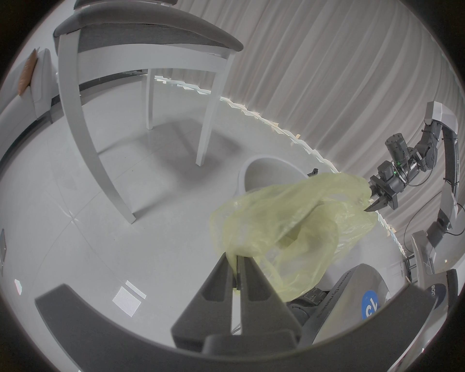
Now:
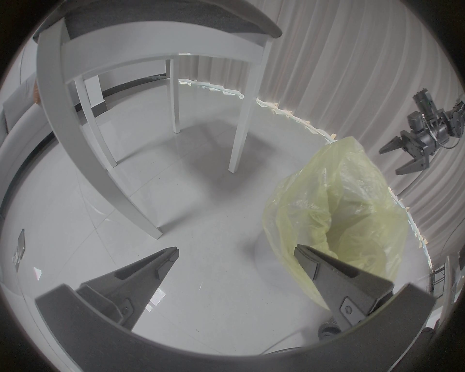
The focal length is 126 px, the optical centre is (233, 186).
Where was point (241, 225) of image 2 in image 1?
[207, 210]
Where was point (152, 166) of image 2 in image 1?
[126, 159]
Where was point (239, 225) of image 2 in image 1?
[204, 210]
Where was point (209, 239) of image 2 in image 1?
[178, 222]
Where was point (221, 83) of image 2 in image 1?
[197, 83]
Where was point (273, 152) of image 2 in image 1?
[239, 149]
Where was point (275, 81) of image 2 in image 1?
[246, 84]
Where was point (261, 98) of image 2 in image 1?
[232, 99]
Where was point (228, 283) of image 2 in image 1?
[196, 261]
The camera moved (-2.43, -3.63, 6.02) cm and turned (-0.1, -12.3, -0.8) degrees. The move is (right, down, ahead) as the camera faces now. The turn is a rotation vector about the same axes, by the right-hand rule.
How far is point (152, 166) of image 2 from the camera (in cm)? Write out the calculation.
Match in image 1: (126, 159)
Lens distortion: too large to triangulate
Depth by eye ≈ 42.7 cm
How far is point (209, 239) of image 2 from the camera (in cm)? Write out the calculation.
Match in image 1: (178, 222)
Lens distortion: small
Without the rotation = (178, 222) rotated by (0.1, 12.3, 0.8) degrees = (207, 219)
Disparity in y = 219 - 239 = -20 px
Pixels from centre = 219 - 186 = 33 px
Depth = (focal length · move down - pixels from centre · move ahead) / disparity = (126 · (-3.63) - 33 · 6.02) / (-20) = (-457.38 - 198.66) / (-20) = -656.04 / (-20) = 32.8 cm
